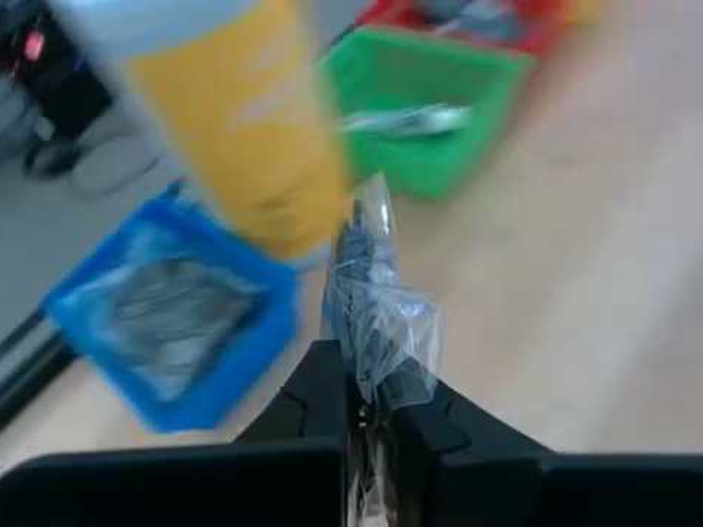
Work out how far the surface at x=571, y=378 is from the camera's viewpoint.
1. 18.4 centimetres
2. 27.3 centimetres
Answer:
2. 27.3 centimetres
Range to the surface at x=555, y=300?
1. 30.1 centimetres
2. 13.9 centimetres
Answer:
1. 30.1 centimetres
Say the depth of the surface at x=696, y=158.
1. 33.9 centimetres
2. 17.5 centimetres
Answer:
1. 33.9 centimetres
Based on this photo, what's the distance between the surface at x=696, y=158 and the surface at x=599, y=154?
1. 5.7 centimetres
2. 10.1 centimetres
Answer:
1. 5.7 centimetres
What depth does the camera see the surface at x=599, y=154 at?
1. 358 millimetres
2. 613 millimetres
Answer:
1. 358 millimetres
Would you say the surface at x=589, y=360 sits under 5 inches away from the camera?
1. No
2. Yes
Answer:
1. No
